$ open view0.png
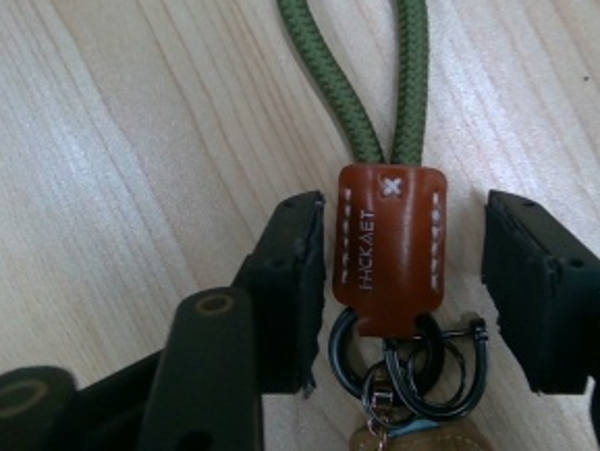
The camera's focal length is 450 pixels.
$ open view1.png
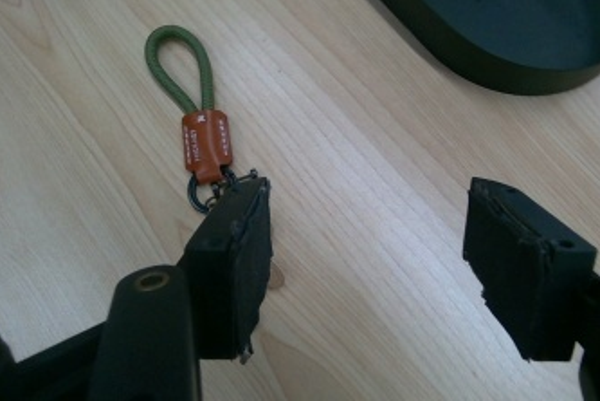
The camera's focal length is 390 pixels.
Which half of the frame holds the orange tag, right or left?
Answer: left
